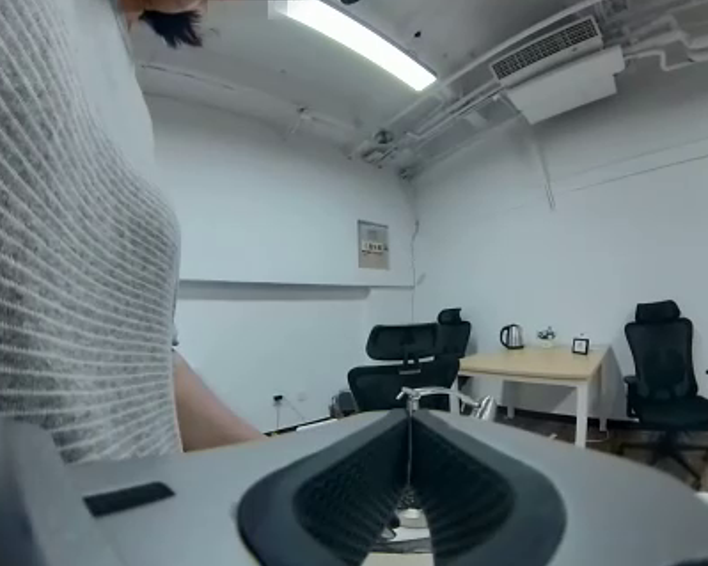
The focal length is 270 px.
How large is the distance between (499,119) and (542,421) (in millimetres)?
3253

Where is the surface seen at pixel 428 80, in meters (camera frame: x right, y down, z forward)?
(0.517, -1.580, 1.726)

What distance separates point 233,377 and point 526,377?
2.323m

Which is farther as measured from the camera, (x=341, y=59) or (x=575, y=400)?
(x=341, y=59)

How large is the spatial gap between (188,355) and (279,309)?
0.895m

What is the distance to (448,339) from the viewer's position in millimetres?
2598

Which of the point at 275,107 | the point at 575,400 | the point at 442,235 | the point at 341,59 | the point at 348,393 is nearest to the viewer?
the point at 575,400

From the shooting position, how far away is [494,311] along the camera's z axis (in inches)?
98.75

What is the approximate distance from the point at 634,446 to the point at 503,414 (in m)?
1.346

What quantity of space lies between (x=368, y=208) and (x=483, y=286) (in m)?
1.651

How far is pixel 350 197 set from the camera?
307.8 cm

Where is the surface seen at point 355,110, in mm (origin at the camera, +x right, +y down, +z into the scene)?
(-38, -1898, 2683)

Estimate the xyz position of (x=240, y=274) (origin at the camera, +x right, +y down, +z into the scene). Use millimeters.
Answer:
(-1017, -78, 2369)

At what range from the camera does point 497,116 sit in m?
2.431

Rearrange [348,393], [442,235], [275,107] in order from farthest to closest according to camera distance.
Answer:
[442,235], [348,393], [275,107]

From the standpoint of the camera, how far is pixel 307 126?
2702 mm

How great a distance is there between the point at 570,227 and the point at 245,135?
3191mm

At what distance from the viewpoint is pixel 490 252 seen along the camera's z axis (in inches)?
101.33

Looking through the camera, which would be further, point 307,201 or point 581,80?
point 307,201

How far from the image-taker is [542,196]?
6.823 ft

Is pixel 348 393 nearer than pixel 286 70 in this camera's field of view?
No

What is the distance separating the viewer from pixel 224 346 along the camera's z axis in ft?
7.455

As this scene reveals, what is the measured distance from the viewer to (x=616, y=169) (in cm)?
147.0
